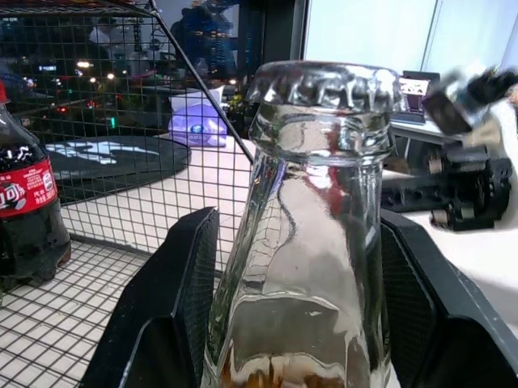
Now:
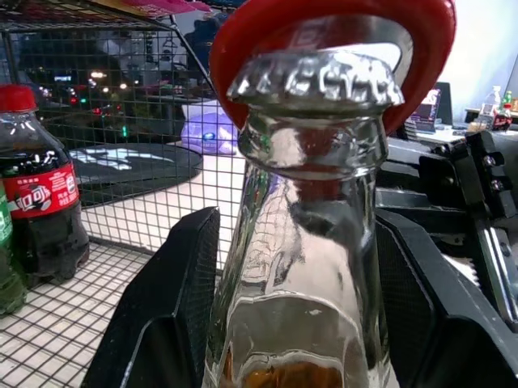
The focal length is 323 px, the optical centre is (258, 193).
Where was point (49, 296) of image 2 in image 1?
[28, 298]
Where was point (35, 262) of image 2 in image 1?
[11, 263]
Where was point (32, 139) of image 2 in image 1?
[3, 134]
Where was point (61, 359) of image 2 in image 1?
[39, 367]
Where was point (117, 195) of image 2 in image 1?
[99, 191]
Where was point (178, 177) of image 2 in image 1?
[163, 171]
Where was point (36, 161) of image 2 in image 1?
[9, 157]
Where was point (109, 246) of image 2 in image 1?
[93, 244]
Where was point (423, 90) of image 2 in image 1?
moved
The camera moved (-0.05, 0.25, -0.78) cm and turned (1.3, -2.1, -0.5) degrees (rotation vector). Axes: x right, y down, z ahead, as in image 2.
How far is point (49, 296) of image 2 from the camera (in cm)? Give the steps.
Match in image 1: (28, 298)
Lens distortion: small
Corrected for the turn = (28, 298) rotated by (-1.3, 2.1, 0.5) degrees = (43, 301)
Shift in x = 43 - 49 = -6 px, too small to triangulate
Depth by eye ≈ 25.4 cm
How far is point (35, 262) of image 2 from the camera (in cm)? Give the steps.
Match in image 1: (11, 263)
Lens distortion: small
Corrected for the turn = (11, 263) rotated by (-1.3, 2.1, 0.5) degrees = (27, 267)
Shift in x = 27 - 35 = -8 px, too small to triangulate
Depth by eye ≈ 24.9 cm
